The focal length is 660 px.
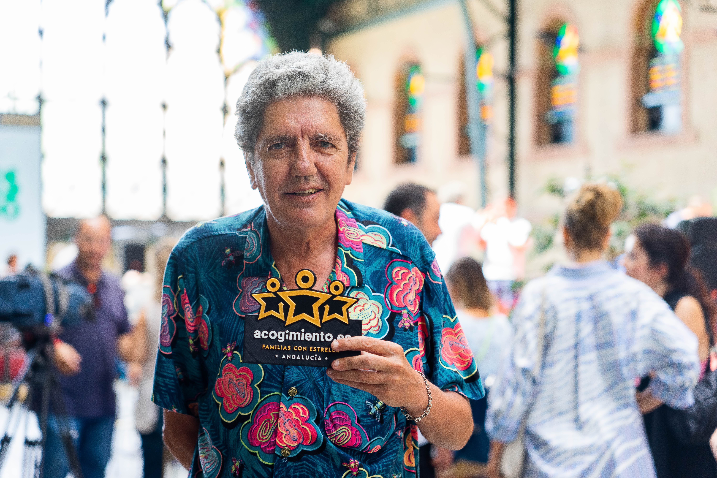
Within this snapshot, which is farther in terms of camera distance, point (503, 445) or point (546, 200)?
point (546, 200)

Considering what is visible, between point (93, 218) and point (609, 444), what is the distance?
3275 millimetres

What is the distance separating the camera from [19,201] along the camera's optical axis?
4832 millimetres

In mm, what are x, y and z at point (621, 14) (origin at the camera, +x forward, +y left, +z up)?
(9703, -3847, 3286)

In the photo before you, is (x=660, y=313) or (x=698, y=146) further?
(x=698, y=146)

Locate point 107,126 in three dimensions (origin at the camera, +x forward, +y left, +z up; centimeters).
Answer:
(1536, 581, 262)

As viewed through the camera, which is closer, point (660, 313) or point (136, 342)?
point (660, 313)

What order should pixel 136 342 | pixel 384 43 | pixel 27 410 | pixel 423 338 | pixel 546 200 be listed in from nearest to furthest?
pixel 423 338
pixel 27 410
pixel 136 342
pixel 546 200
pixel 384 43

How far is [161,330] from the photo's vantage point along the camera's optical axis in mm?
1455

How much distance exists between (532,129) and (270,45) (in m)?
7.31

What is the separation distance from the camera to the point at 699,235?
3465 mm

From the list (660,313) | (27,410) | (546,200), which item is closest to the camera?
(660,313)

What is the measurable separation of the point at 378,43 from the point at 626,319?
12466 mm

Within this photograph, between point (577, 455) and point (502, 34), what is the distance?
33.6ft

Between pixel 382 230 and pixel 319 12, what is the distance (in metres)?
15.0

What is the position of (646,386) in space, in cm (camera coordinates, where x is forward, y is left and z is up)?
(293, -127, -65)

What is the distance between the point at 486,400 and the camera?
3.65m

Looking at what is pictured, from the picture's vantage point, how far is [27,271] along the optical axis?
340cm

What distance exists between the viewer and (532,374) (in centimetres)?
270

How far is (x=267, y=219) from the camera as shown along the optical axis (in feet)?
4.84

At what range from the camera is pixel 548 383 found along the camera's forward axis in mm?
2699

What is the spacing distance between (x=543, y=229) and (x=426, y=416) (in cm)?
643

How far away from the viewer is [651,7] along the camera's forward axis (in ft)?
30.8
